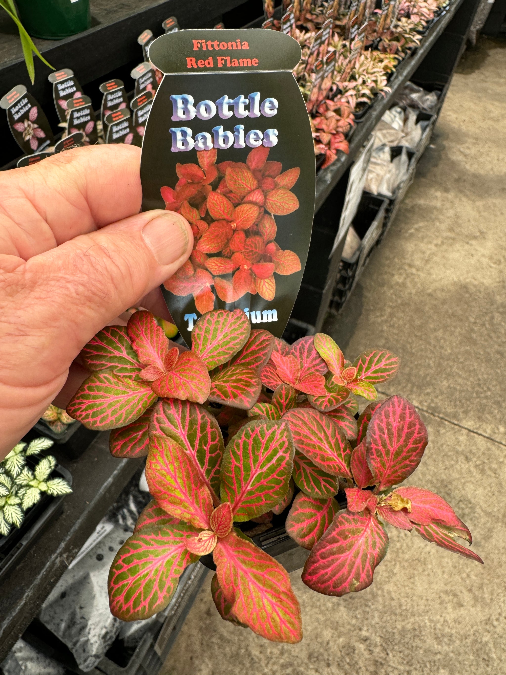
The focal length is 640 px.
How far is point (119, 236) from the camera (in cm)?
26.3
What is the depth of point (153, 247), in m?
0.248
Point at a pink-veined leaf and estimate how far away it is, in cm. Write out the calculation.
Location: (257, 589)
Edges: (222, 539), (295, 642)
Size in pixels = √((295 - 222)² + (642 - 539)²) = 126 px
Real size ≈ 3.8 cm
Distance from the camera = focal length · real size / size in pixels = 640 · 3.8 / 126 = 19.3 cm
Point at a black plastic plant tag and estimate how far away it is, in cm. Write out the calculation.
Location: (232, 171)
Edges: (221, 31), (254, 322)
Size in pixels = √((254 - 221)² + (322 - 31)²) = 293 px
Real size ≈ 10.9 cm
Distance from the camera = focal length · real size / size in pixels = 640 · 10.9 / 293 = 23.8 cm
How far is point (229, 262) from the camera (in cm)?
25.8
